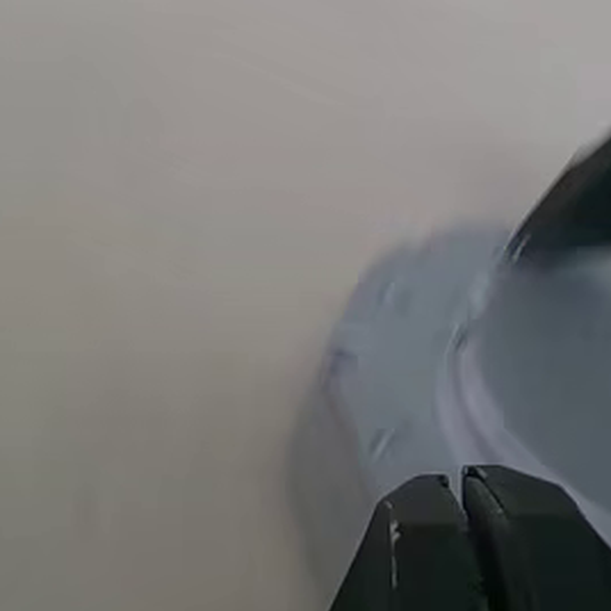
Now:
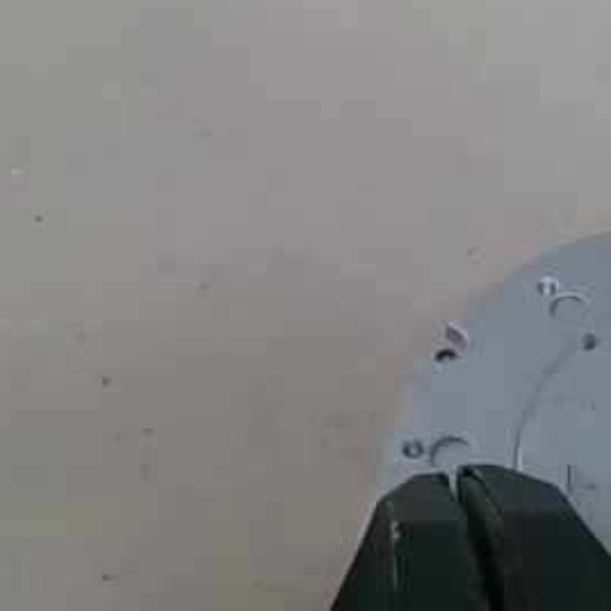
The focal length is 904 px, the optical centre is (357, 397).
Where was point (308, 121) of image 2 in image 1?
[312, 146]
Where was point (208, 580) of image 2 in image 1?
[201, 474]
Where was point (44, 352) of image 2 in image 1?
[85, 287]
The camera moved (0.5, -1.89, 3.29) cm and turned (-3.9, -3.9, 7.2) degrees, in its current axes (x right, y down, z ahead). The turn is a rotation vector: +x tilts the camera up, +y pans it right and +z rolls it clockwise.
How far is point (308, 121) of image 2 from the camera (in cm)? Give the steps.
In image 1: (312, 146)
Lens distortion: small
With the camera's turn undone = (312, 146) rotated by (3.9, 3.9, -7.2) degrees = (338, 83)
Disparity in y = 83 - 121 = -38 px
Pixels from centre = 83 - 397 = -314 px
Depth = (focal length * move down - pixels from centre * move ahead) / disparity = (904 * (-1.89) - (-314) * 3.29) / (-38) = (-1708.56 - (-1033.06)) / (-38) = -675.5 / (-38) = 17.8 cm
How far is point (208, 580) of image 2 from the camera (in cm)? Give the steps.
In image 1: (201, 474)
Lens distortion: small
With the camera's turn undone = (201, 474) rotated by (3.9, 3.9, -7.2) degrees = (271, 427)
Disparity in y = 427 - 580 = -153 px
Pixels from centre = 427 - 397 = 30 px
Depth = (focal length * move down - pixels from centre * move ahead) / disparity = (904 * (-1.89) - 30 * 3.29) / (-153) = (-1708.56 - 98.7) / (-153) = -1807.26 / (-153) = 11.8 cm
